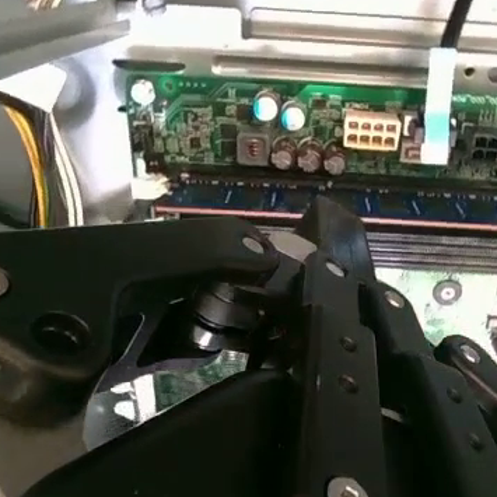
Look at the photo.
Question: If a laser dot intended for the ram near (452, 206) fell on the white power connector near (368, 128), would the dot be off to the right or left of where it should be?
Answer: Left.

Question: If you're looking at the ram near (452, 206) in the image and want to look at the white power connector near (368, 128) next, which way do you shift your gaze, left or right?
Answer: Left.

